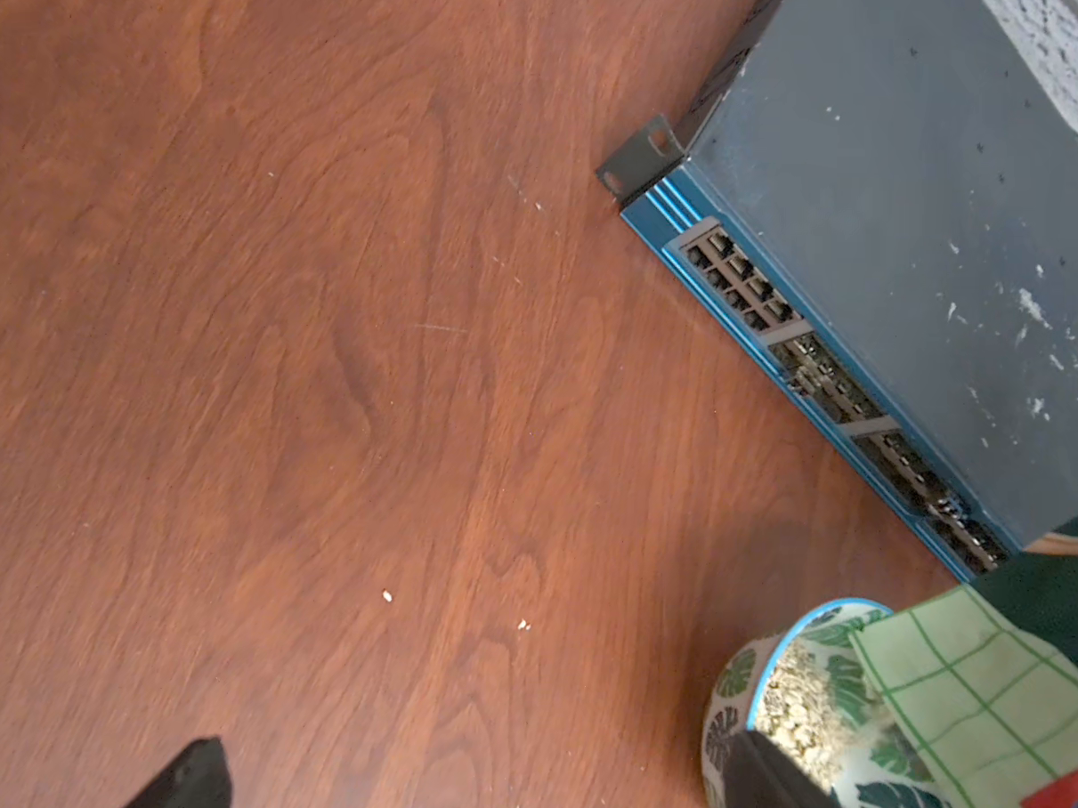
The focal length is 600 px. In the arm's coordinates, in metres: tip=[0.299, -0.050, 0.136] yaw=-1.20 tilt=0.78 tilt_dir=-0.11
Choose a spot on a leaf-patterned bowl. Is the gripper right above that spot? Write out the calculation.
Leaf-patterned bowl: at (889, 796)
Going straight down, the gripper lands at: (335, 645)
Error right in the picture: about 0.220 m
Error up in the picture: about -0.064 m
Picture right, in the arm's axes = (cos(yaw), sin(yaw)) = (cos(-1.20), sin(-1.20)) = (0.362, -0.932)
Picture up, in the arm's axes = (-sin(yaw), cos(yaw)) = (0.932, 0.362)
Move = error right * picture right + error up * picture up = 0.220 * (0.362, -0.932) + (-0.064) * (0.932, 0.362) = (0.020, -0.228) m
New position = tip + move = (0.299, -0.050) + (0.020, -0.228) = (0.319, -0.278) m
Length of the move = sqrt(0.020^2 + (-0.228)^2) = 0.229 m
Lined up (within 0.02 m)? 0.229 >= 0.02, so no
